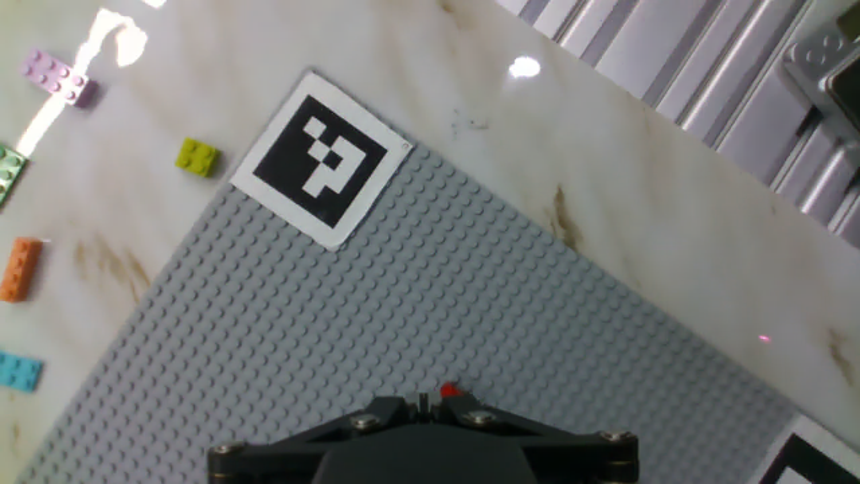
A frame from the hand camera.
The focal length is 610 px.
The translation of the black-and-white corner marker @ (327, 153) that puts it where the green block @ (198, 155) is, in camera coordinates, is 62 millimetres to the left, 2 millimetres down and 10 millimetres back.
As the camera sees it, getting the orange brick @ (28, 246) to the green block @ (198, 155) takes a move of 82 millimetres to the right, 46 millimetres up and 3 millimetres forward.
